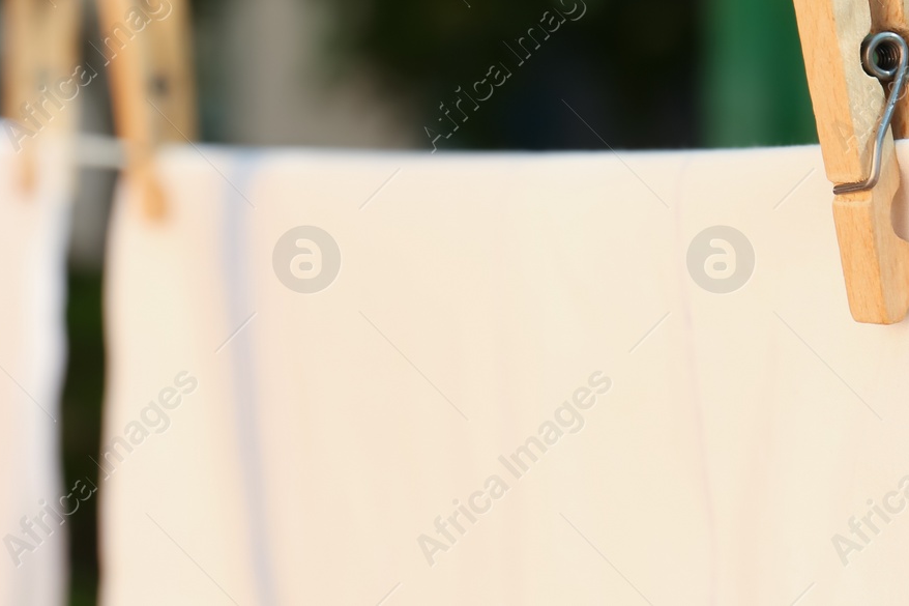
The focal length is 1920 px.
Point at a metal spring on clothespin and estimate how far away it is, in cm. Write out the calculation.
Pixel: (887, 71)
Edges: (862, 191), (892, 31)
Apparent span = √((892 - 862)² + (191 - 31)²) = 163 px
Real span ≈ 2.4 cm
Depth = focal length × real span / apparent span = 1920 × 2.4 / 163 = 28.3 cm
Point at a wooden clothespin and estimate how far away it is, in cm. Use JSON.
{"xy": [867, 53], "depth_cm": 28.4}
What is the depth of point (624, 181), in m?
0.331
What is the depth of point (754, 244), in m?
0.311
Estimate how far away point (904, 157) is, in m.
0.285
